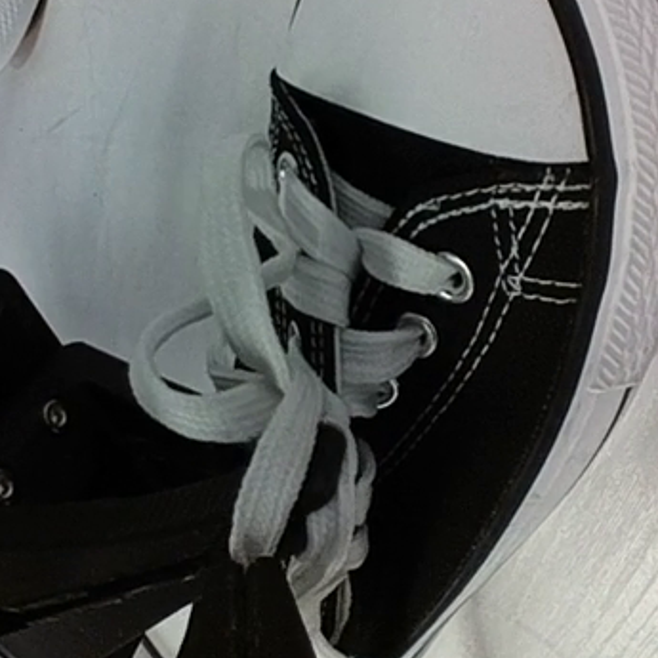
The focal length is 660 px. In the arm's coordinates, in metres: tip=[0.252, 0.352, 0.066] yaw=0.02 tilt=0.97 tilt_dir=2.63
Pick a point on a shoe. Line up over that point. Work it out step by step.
Shoe: at (456, 199)
Spot straight below the gripper: (428, 502)
Gap right in the image ≈ 0.012 m
Gap up in the image ≈ 0.059 m
Image right, in the arm's axes = (cos(yaw), sin(yaw)) = (cos(0.02), sin(0.02)) = (1.000, 0.020)
Image up, in the arm's axes = (-sin(yaw), cos(yaw)) = (-0.020, 1.000)
Move = gap right * image right + gap up * image up = 0.012 * (1.000, 0.020) + 0.059 * (-0.020, 1.000) = (0.011, 0.059) m
New position = tip + move = (0.252, 0.352) + (0.011, 0.059) = (0.263, 0.411) m
Distance to move = sqrt(0.011^2 + 0.059^2) = 0.060 m
Lined up to begin with (within 0.02 m)? 0.060 >= 0.02, so no
